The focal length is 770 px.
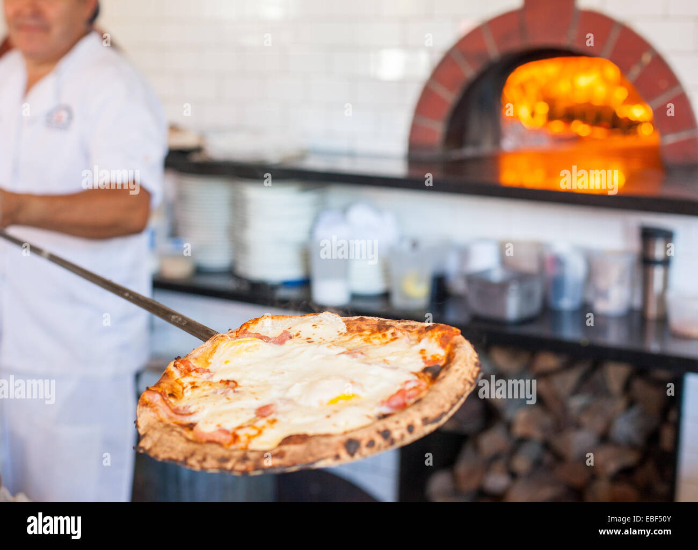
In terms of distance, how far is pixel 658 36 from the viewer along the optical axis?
2447 mm

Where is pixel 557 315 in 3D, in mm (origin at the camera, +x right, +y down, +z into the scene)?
(674, 132, 2502)

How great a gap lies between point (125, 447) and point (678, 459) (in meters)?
1.69

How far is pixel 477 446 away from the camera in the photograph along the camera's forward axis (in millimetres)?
2760

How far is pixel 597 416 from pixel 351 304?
2.94 ft

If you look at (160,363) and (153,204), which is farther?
(160,363)

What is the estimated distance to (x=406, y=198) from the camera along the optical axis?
2.99 metres

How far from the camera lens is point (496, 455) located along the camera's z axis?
2.73 metres

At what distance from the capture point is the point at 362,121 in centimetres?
302

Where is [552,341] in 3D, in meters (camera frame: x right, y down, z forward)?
(0.61, 0.20, 2.30)

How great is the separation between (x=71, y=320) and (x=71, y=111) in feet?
1.86

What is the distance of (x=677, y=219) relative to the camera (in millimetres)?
2480

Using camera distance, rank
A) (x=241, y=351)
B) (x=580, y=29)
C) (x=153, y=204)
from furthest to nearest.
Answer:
(x=580, y=29) → (x=153, y=204) → (x=241, y=351)

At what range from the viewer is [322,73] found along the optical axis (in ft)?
10.0

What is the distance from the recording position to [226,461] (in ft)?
2.83

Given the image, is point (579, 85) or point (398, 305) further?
point (579, 85)

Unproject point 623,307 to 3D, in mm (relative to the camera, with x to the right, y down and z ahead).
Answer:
(878, 103, 2473)

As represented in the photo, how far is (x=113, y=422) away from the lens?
2232 mm

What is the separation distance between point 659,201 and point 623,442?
0.86 m

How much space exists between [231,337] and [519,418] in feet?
5.58

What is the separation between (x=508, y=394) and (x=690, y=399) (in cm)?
58

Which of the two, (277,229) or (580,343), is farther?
(277,229)

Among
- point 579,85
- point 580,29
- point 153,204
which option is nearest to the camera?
point 153,204
